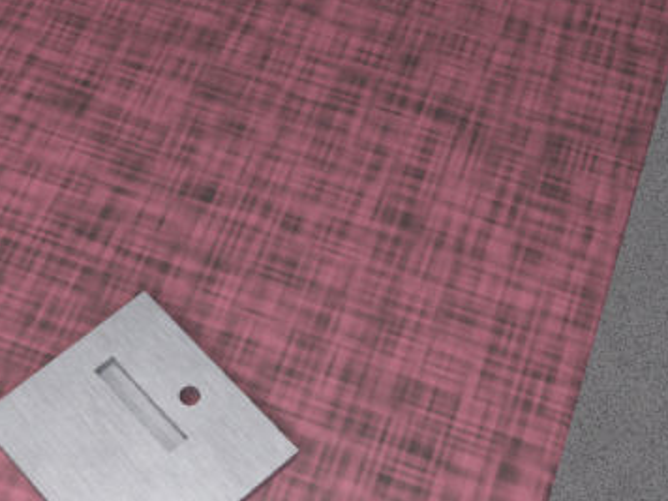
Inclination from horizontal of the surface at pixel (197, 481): 0°
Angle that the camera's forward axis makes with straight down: 30°
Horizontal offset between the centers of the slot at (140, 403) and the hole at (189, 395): 1 inch
